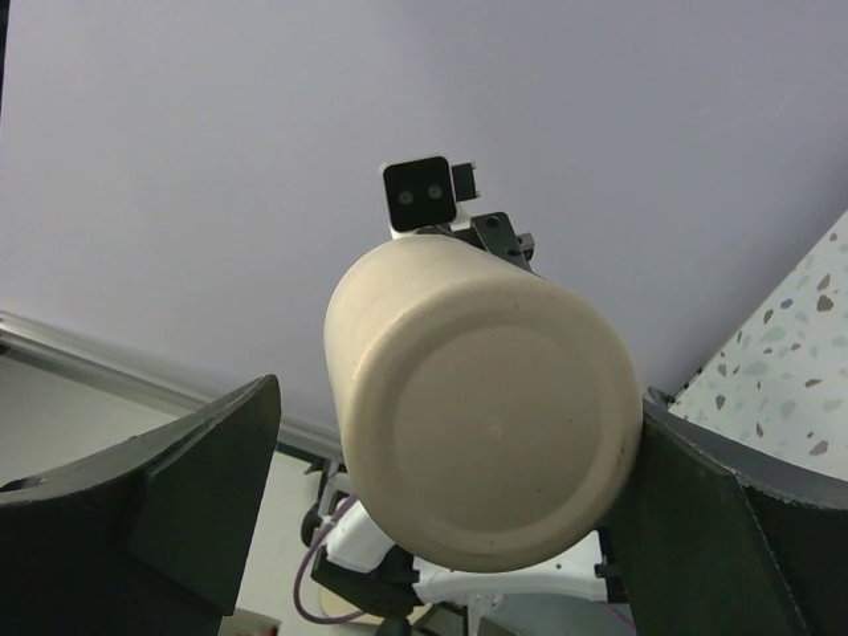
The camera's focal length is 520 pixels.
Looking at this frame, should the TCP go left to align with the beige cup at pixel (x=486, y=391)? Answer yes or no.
no

